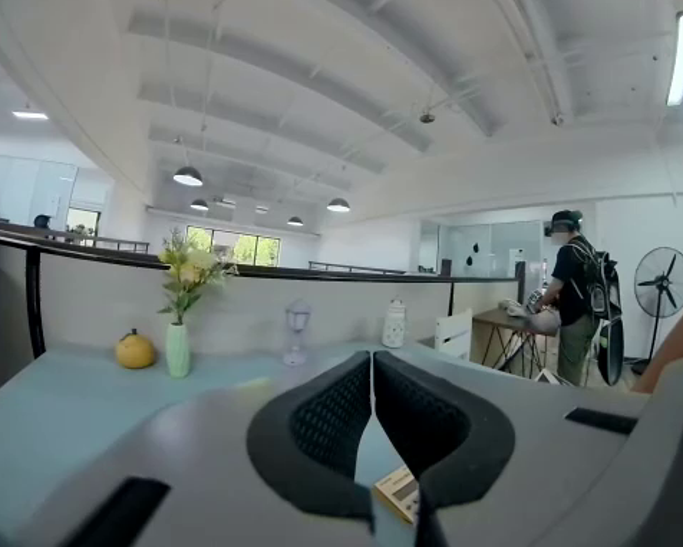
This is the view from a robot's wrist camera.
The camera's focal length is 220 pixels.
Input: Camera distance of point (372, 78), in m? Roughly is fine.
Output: 2.3
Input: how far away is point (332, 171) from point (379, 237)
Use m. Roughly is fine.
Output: 2.1
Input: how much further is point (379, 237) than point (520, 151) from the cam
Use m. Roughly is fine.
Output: 2.7
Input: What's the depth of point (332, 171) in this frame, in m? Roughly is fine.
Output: 5.0
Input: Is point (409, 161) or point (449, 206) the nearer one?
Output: point (449, 206)
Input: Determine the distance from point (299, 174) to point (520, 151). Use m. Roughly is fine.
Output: 4.7
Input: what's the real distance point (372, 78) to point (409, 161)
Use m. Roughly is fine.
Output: 2.3
